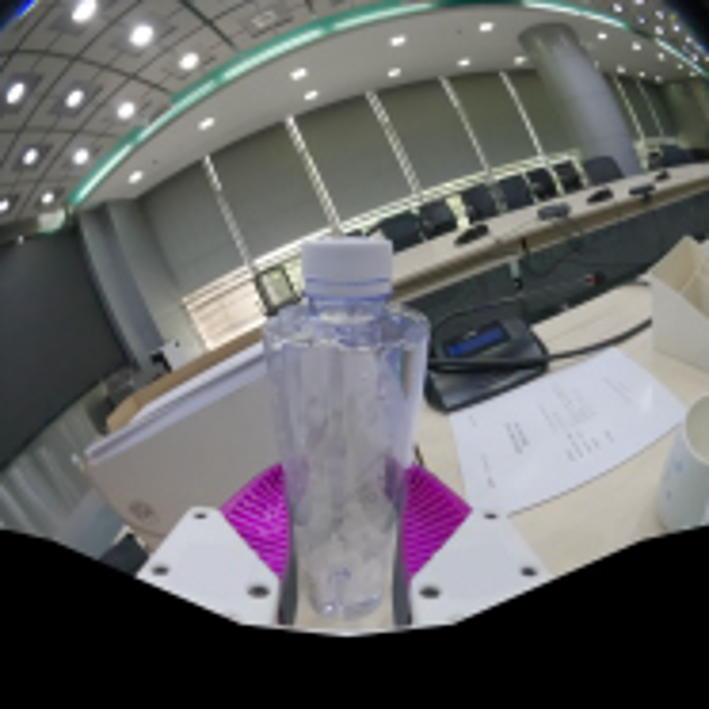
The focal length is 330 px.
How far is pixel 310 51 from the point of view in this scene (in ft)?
7.442

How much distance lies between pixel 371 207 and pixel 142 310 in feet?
11.759

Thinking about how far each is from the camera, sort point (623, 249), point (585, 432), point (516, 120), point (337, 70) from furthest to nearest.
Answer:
point (516, 120), point (337, 70), point (623, 249), point (585, 432)

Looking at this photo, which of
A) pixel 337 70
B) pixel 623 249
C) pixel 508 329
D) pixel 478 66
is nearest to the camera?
pixel 508 329

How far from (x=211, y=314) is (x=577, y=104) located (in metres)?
6.107

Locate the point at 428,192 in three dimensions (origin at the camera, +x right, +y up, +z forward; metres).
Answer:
(1.158, 2.475, 4.609)

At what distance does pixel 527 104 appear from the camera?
13.333ft

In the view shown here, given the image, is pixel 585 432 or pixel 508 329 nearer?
pixel 585 432

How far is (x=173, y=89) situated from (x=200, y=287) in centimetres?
316.8

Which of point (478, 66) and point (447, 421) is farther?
point (478, 66)

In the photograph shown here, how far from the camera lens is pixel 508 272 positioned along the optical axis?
1.797 m

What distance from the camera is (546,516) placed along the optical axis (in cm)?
24.9

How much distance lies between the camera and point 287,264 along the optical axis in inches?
181.16

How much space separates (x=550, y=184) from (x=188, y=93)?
557.9cm

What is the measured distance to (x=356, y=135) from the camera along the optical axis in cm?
422.0

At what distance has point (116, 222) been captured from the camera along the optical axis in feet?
11.146

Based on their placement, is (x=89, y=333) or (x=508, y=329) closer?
(x=508, y=329)

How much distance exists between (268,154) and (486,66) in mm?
4018

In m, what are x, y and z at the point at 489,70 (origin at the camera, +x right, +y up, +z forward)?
(2.416, 4.875, 3.747)

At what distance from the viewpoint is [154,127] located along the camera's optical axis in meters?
2.405

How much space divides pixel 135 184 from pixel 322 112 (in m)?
2.985

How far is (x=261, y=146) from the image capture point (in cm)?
413.1

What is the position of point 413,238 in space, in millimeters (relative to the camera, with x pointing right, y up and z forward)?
(856, 1661, 4537)
